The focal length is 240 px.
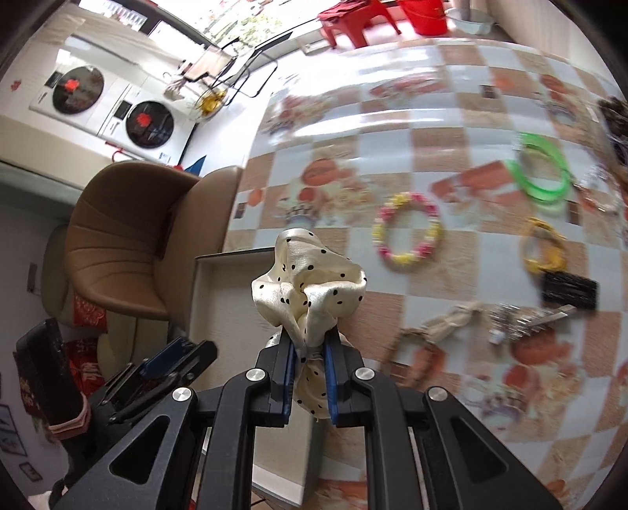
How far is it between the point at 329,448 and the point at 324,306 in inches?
8.13

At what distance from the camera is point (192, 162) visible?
1.751 meters

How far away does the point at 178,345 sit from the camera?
0.659 ft

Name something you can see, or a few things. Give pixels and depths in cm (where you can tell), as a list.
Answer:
- yellow hair tie [543,247]
- cream polka-dot scrunchie [310,282]: 11.0 cm
- beige bow tie [443,325]
- pink-yellow bead bracelet [408,231]
- silver clip [526,317]
- black comb clip [569,292]

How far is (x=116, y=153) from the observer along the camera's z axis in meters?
1.075

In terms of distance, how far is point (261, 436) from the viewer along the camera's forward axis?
24.5 centimetres

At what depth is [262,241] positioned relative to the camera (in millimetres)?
311

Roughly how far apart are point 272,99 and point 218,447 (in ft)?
1.614

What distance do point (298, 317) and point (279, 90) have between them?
44.9 centimetres

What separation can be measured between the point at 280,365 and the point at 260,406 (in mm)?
19

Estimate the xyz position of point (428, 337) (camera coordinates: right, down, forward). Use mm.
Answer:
(104, 60, 184)

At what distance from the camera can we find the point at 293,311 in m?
0.106

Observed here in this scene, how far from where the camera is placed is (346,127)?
0.905ft

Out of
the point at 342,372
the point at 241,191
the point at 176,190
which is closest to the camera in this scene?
the point at 342,372

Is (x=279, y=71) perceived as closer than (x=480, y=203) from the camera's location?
No

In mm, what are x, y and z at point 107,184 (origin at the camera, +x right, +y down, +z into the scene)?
(-708, -297, 597)

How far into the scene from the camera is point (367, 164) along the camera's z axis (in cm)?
25.2

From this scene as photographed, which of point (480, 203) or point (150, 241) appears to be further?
point (150, 241)
